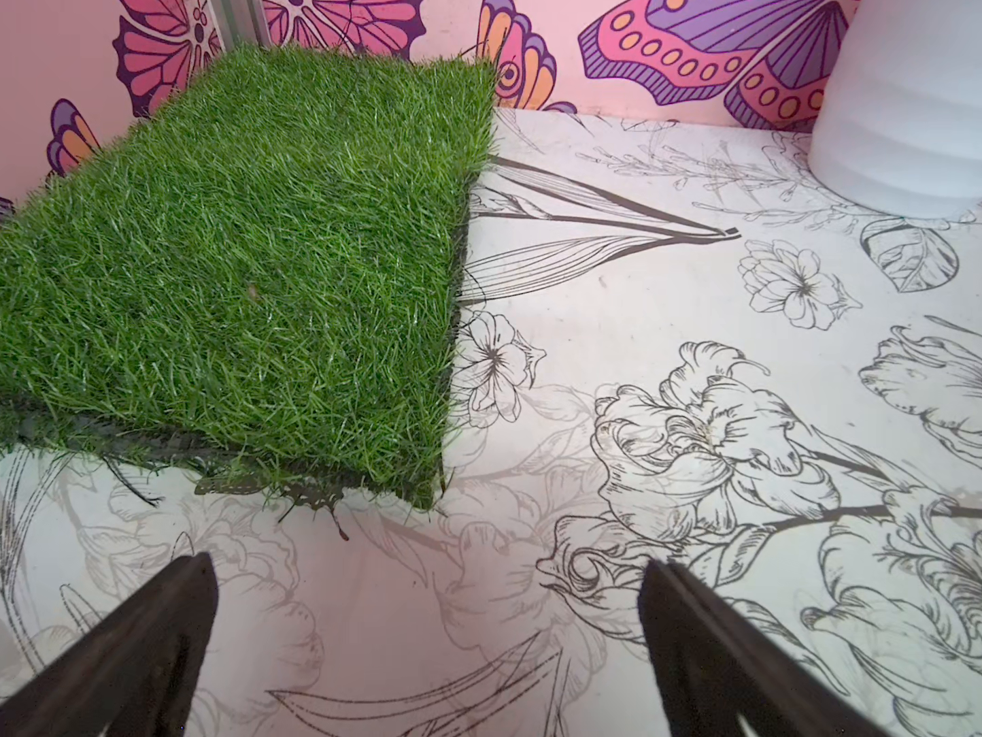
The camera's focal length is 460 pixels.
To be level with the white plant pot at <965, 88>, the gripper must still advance 18.2 centimetres.
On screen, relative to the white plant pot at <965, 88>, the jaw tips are lower.
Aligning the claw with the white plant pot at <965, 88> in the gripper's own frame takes 25.8 centimetres to the right and 8.4 centimetres up.
